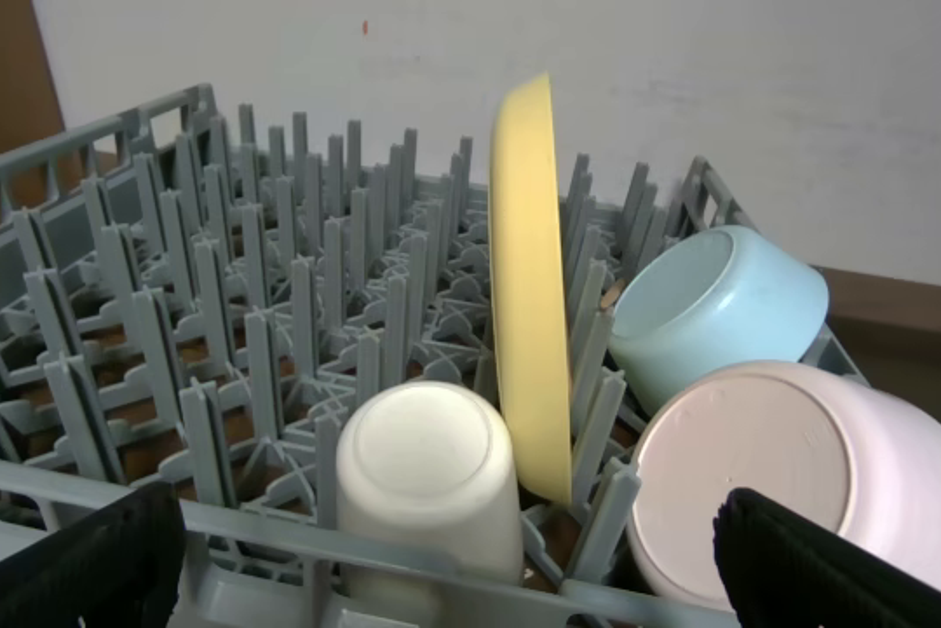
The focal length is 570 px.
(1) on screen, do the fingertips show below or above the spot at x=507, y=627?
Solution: Above.
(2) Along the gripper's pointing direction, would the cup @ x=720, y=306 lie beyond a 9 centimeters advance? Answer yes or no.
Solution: Yes.
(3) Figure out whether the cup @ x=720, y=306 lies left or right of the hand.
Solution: right
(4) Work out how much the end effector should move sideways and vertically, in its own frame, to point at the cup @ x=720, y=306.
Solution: 12.8 centimeters to the right, 4.3 centimeters down.
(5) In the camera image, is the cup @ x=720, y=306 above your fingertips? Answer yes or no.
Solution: Yes.
